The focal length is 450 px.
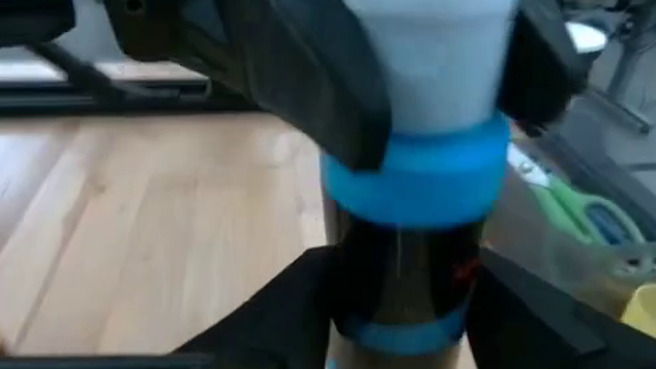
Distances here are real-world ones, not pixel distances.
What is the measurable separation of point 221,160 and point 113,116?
0.406 feet

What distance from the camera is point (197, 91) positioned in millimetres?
457

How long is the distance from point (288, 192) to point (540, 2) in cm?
30.4

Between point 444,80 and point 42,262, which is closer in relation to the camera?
point 444,80

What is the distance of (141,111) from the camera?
1.446 feet

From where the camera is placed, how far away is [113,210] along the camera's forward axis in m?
0.339

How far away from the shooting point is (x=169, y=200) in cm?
34.9

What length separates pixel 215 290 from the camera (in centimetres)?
29.0

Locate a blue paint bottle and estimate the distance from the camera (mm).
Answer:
(411,213), 69 mm

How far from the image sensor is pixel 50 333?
262 millimetres

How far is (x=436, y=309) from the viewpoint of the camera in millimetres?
82

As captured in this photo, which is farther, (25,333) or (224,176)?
(224,176)

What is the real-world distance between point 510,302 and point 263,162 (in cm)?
32.9

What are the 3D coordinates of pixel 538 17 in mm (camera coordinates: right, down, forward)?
(33, -26, 68)

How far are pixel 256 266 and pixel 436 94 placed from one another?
26.1 centimetres

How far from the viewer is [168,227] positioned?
0.328 meters

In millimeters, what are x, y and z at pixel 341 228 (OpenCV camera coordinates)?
(2, 8, 78)

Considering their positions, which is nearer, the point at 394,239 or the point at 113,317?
the point at 394,239
